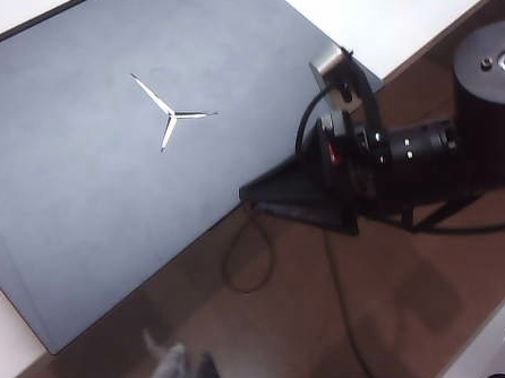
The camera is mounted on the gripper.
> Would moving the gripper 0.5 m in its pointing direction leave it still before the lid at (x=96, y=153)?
Nope
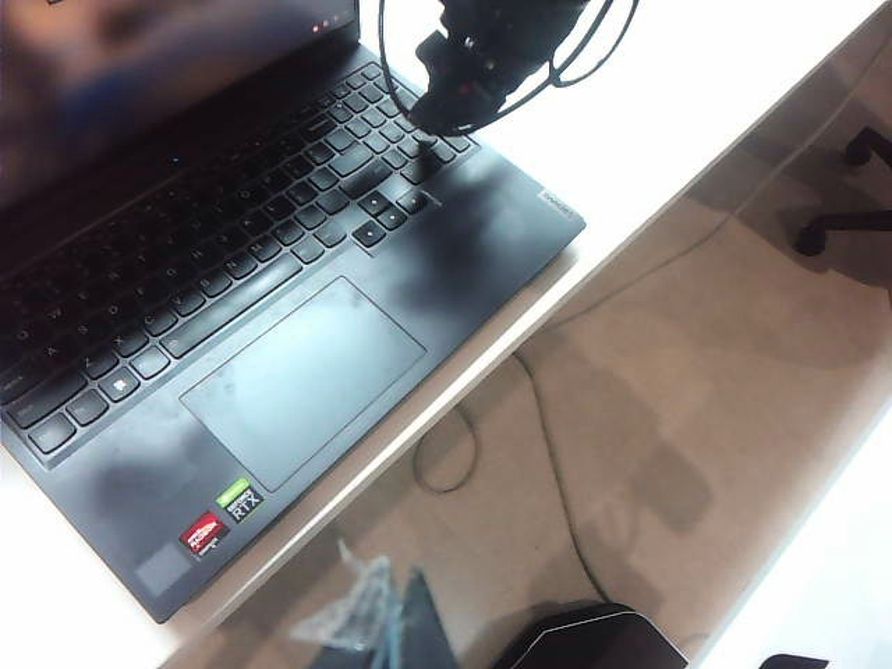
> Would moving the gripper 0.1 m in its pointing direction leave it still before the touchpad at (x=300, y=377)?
Yep
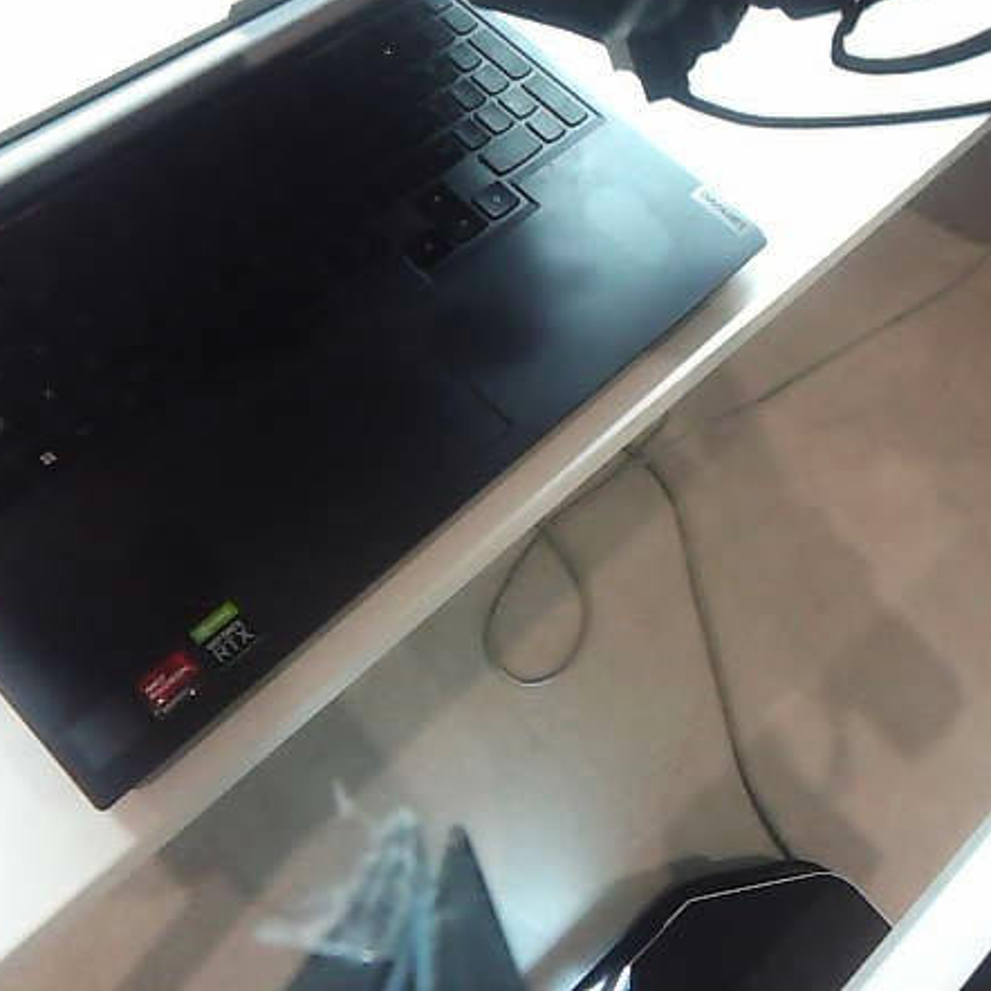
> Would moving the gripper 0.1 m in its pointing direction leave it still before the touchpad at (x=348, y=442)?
Yep
